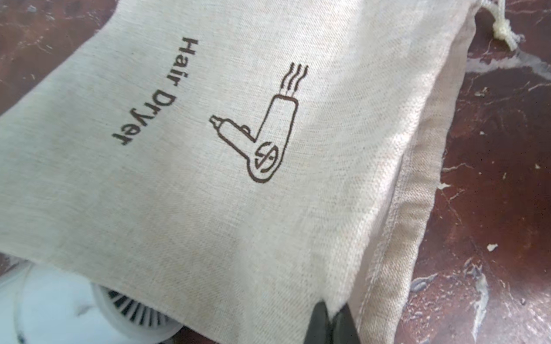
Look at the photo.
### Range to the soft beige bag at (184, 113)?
Approx. 0.200 meters

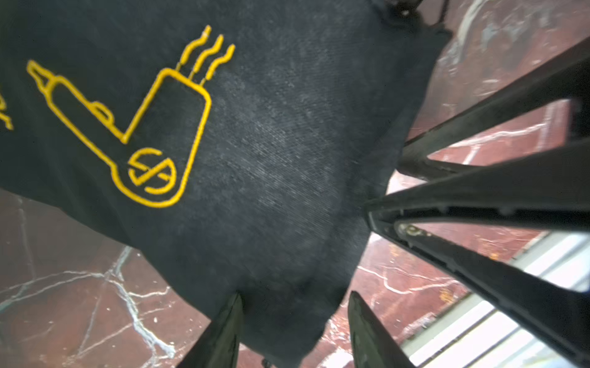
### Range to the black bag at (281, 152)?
Approx. 0.094 meters

